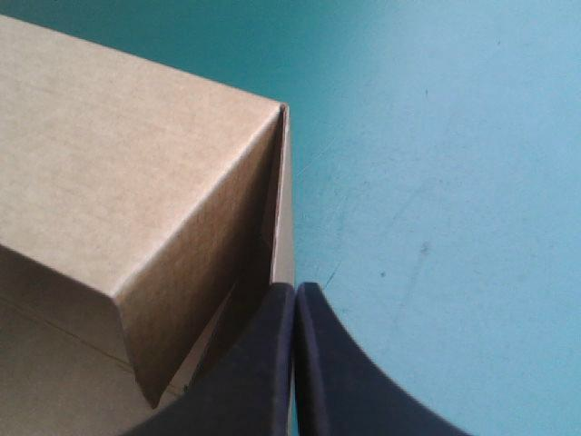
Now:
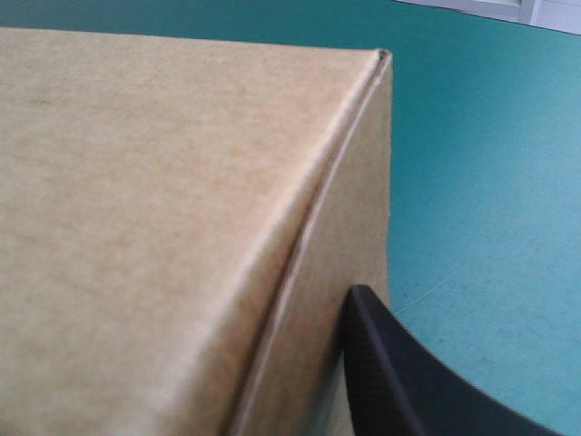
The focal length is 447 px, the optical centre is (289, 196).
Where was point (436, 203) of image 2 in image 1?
[321, 95]
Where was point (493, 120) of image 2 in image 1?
[352, 25]
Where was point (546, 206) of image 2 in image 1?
[392, 86]
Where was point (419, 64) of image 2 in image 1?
out of view
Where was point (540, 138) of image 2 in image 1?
[385, 36]
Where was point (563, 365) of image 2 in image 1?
[408, 183]
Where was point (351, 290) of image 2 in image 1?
on the gripper
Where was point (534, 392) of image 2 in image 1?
[393, 202]
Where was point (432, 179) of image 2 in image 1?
[316, 78]
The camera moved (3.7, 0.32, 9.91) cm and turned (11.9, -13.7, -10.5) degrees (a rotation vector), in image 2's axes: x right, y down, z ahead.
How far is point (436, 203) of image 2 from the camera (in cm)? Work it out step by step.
Match in image 1: (321, 95)
Lens distortion: small
With the camera's turn undone = (321, 95) rotated by (-11.9, 13.7, 10.5) degrees = (440, 204)
Disparity in x = 440 - 436 = 4 px, too small to triangulate
Depth by eye ≈ 28.9 cm
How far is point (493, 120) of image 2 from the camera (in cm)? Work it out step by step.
Match in image 1: (352, 25)
Lens distortion: small
With the camera's turn undone = (352, 25) rotated by (-11.9, 13.7, 10.5) degrees = (483, 141)
Disparity in y = 141 - 120 = 21 px
Pixels from centre = 141 - 196 = -55 px
Depth = (focal length · move down - pixels from centre · move ahead) / disparity = (447 · 0.32 - (-55) · 9.91) / 21 = (143.04 - (-545.05)) / 21 = 688.09 / 21 = 32.8 cm
